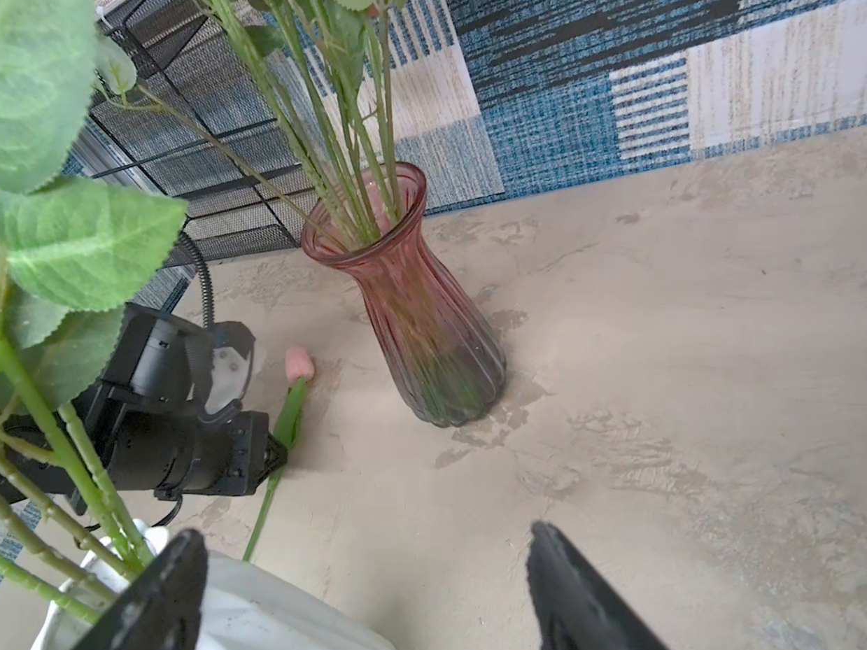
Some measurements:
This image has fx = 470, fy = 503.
[request] Gripper needs to go left or right to reach the vase at [437, 338]?
A. left
B. right
[reply] B
[request] Forward distance along the tool axis, fingertips to the vase at [437, 338]?
A. 586mm
B. 271mm
[reply] B
